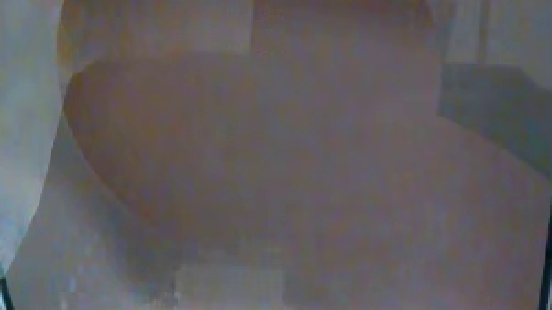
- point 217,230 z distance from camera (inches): 3.5
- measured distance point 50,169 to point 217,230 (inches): 1.0
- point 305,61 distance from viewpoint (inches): 3.1
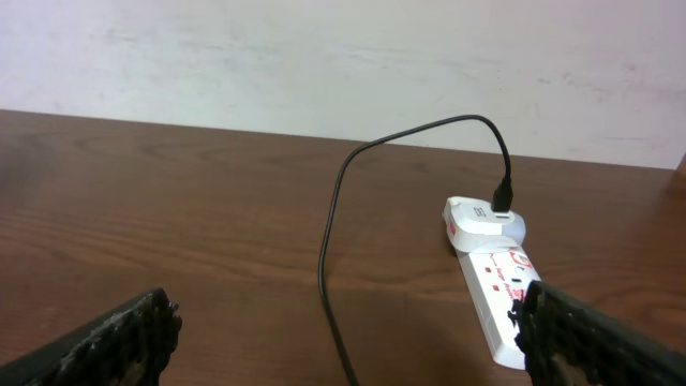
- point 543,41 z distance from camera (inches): 20.4
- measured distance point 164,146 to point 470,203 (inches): 18.0
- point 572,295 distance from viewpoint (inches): 12.7
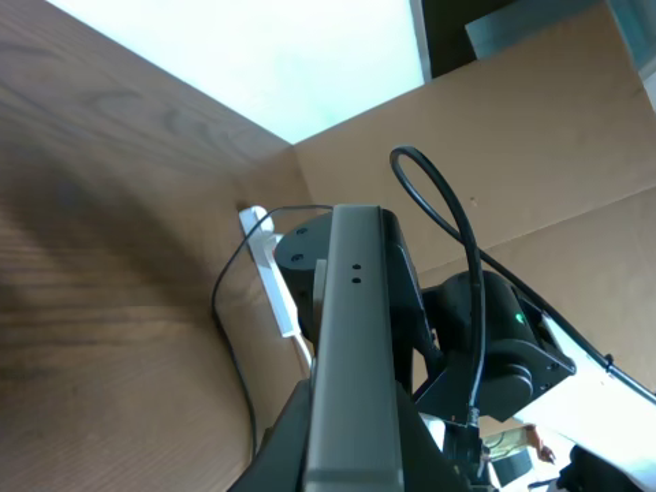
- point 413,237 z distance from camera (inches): 39.6
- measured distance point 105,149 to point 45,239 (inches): 5.6
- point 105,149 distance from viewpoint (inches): 18.4
